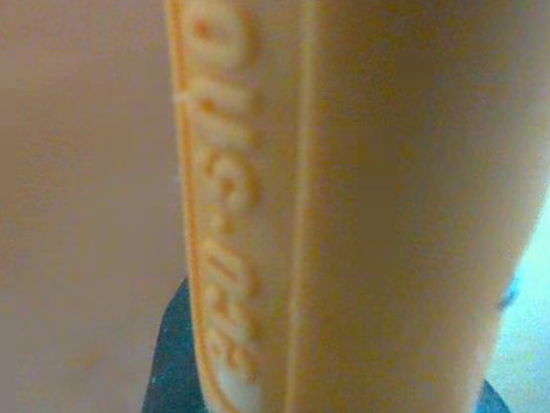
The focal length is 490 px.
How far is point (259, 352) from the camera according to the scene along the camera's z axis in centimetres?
6.4

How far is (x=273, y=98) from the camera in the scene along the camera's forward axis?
4.9 cm

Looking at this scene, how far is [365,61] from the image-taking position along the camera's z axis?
0.044 m

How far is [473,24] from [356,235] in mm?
23

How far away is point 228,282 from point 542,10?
0.146 ft

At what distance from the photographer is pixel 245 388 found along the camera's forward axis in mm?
67

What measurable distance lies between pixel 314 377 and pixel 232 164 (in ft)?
0.096

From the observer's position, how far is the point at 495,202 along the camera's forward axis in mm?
51

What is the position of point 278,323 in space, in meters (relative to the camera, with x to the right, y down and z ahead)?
(0.000, 0.014, 0.061)

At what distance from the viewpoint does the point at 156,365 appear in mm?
74

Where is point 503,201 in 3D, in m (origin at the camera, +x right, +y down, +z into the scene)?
(0.024, -0.001, 0.051)

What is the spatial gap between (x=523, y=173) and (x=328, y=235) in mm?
21

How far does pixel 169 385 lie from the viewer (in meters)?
0.072

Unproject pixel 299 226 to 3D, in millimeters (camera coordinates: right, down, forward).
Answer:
(3, 2, 54)

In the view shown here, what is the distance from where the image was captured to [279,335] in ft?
0.203

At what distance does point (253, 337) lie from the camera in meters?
0.064

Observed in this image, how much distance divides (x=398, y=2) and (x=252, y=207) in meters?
0.026

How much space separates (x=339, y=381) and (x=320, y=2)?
0.045 meters
